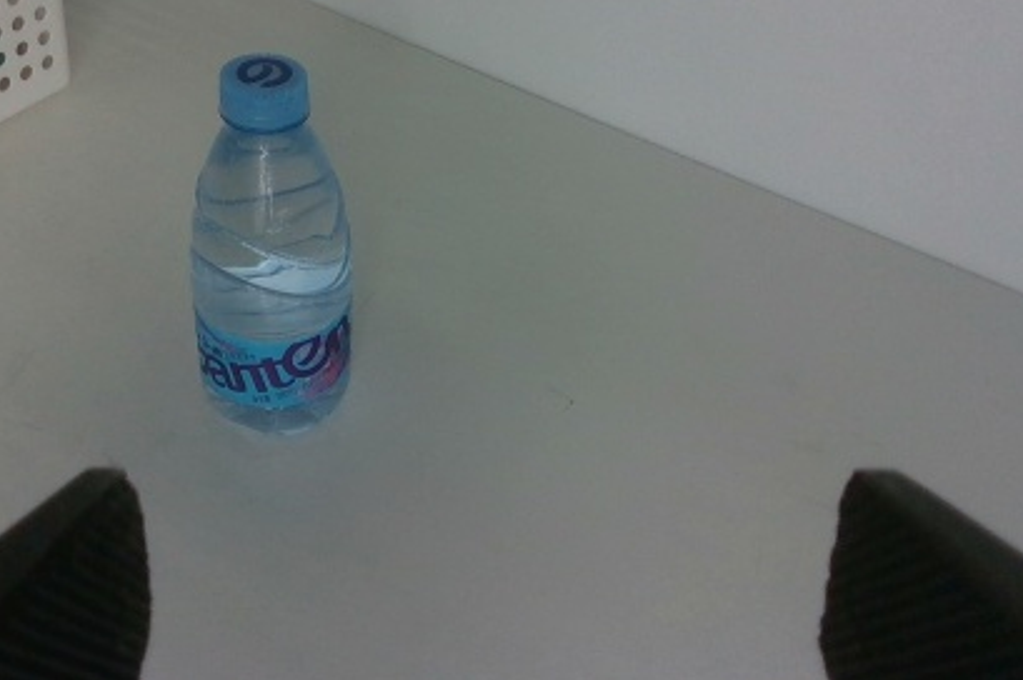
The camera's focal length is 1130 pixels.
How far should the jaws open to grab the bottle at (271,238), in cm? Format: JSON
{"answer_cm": 5.8}
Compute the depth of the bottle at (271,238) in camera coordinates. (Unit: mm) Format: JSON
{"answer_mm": 409}
